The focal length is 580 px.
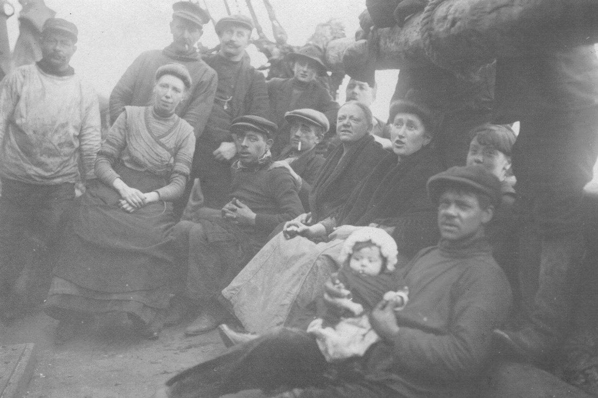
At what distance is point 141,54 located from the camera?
217 inches

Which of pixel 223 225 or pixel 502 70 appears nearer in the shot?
pixel 502 70

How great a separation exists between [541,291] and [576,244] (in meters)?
0.25

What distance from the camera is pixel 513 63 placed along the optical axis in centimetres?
277

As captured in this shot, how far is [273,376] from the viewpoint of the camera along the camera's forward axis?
2.77 m

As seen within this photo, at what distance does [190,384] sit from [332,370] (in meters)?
0.75

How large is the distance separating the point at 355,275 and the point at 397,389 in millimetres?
551

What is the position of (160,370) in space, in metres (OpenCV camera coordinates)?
(-0.90, 1.11, 3.79)

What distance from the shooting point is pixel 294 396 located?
2707mm

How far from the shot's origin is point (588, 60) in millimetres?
2615

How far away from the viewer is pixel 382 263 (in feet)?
9.11

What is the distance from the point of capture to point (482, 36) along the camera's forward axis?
2.68 metres

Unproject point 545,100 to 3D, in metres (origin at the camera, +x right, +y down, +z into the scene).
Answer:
(1.11, -0.45, 2.64)

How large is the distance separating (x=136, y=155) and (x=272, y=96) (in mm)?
1882

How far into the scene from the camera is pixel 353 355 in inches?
101

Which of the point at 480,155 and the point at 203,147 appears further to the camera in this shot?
the point at 203,147

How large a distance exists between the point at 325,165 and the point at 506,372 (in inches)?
89.8

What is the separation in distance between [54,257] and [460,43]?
3.80 metres

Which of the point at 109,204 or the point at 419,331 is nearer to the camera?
the point at 419,331

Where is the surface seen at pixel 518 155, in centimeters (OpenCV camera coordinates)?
(102, -20, 273)

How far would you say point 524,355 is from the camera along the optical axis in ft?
7.91

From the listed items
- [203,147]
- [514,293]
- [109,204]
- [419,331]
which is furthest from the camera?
[203,147]

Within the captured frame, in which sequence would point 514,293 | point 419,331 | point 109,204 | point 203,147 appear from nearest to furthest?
1. point 419,331
2. point 514,293
3. point 109,204
4. point 203,147
